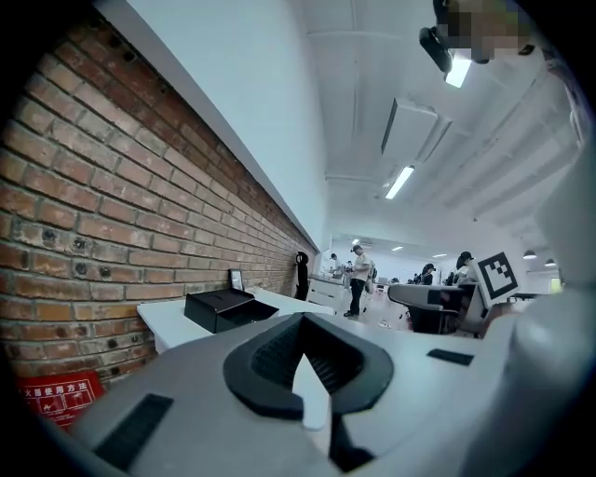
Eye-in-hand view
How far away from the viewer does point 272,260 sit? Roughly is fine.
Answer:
about 1.3 m
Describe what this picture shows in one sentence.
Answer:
A wide-angle view from a gripper shows a bright indoor workspace with a wall on the left, tables, and several people standing or working in the background.
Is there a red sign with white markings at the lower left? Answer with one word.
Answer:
Yes
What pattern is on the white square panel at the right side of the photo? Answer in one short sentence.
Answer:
It has a black and white blocky marker pattern.
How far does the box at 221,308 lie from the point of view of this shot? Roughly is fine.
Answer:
about 0.4 m
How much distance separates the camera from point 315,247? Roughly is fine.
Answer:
about 3.2 m
